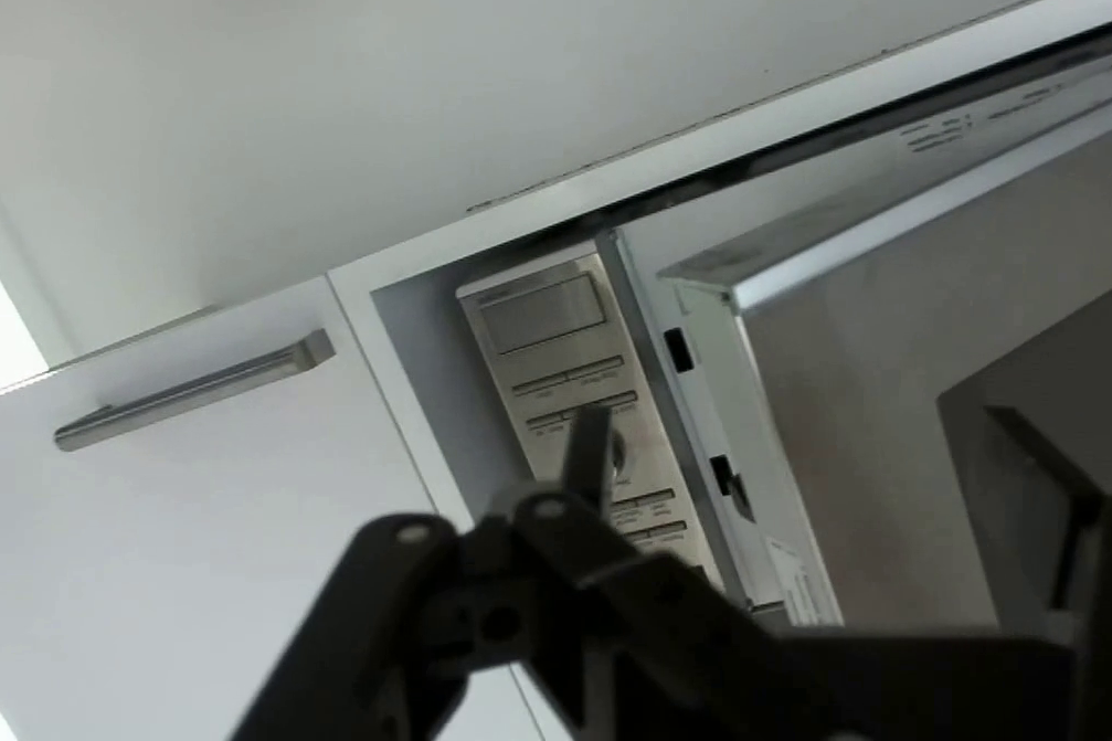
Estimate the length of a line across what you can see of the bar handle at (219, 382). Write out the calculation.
Actual size ≈ 17.4 cm
Edge pixels: (54, 442), (331, 343)
Size in the image = √((331 − 54)² + (442 − 343)²) = 294 px
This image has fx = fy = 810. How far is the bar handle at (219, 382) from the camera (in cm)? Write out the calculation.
Distance from the camera = focal length × actual size ÷ size in the image = 810 × 17.4 ÷ 294 = 47.9 cm
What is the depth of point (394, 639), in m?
0.092
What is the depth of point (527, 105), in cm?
77.0
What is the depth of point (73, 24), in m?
0.823
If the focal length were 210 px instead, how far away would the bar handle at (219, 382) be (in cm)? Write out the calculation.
Distance from the camera = focal length × actual size ÷ size in the image = 210 × 17.4 ÷ 294 = 12.4 cm
